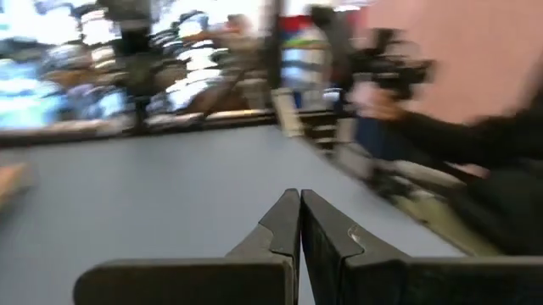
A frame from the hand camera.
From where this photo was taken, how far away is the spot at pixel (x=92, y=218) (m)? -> 0.358 m
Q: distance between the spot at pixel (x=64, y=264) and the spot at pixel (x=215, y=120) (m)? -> 0.511 m
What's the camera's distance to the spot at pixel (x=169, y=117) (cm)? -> 69.5 cm
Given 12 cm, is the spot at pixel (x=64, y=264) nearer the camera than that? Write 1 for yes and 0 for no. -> 0
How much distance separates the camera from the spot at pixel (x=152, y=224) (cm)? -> 35.9 cm
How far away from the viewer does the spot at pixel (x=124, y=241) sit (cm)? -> 32.5 cm
